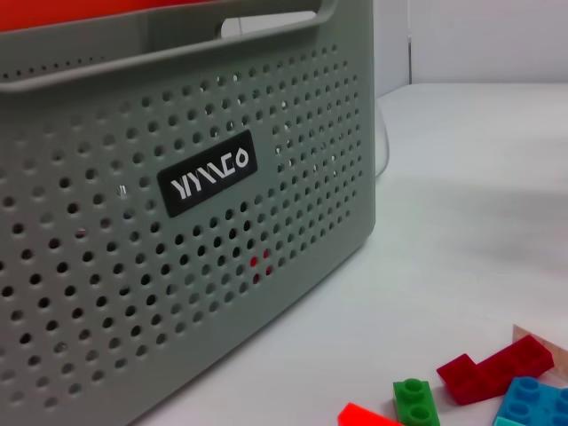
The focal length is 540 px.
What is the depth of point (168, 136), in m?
0.23
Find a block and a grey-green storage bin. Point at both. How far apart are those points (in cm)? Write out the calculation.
Block: pixel (414, 406), depth ≈ 22.6 cm
Grey-green storage bin: pixel (138, 275), depth ≈ 23.0 cm
Difference across the image ≈ 12.7 cm
Depth difference = 23.0 − 22.6 = 0.4 cm
Distance = √(difference across the image² + depth difference²) = √(12.7² + 0.4²) = 12.7 cm
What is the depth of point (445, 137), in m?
0.61
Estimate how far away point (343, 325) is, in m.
0.30
